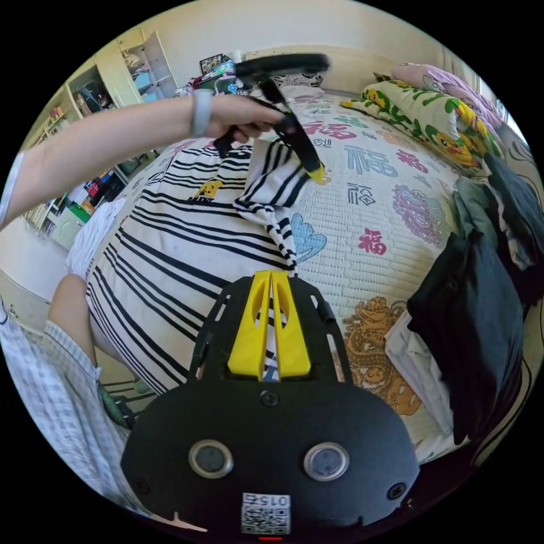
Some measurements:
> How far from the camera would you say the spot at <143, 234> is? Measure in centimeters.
34.2 centimeters, roughly.
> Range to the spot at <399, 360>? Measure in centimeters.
About 16.0 centimeters.
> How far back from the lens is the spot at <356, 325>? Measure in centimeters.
It's 19.7 centimeters away.
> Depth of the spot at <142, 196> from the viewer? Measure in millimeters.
407 millimeters or so.
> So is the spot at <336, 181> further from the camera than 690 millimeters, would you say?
no
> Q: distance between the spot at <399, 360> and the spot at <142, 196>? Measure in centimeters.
I get 79.1 centimeters.
